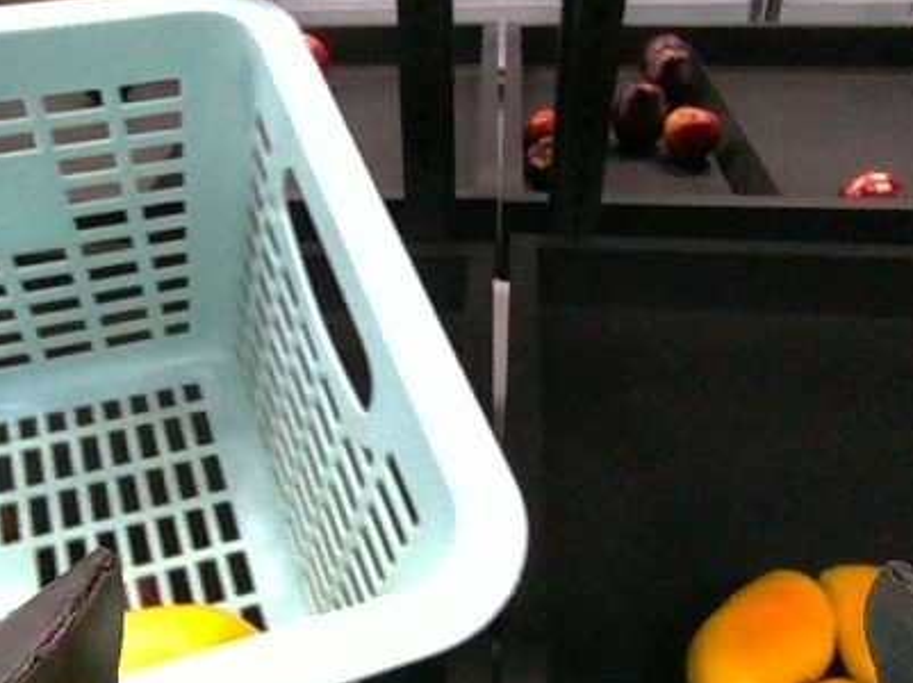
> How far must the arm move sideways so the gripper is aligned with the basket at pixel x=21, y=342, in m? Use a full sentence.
To line the gripper up with the basket at pixel x=21, y=342, it needs to move 0.206 metres to the left.
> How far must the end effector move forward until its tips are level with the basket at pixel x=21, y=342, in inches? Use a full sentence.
Moving straight along its axis, the tool tip reaches the level of the basket at pixel x=21, y=342 after 12.7 inches.
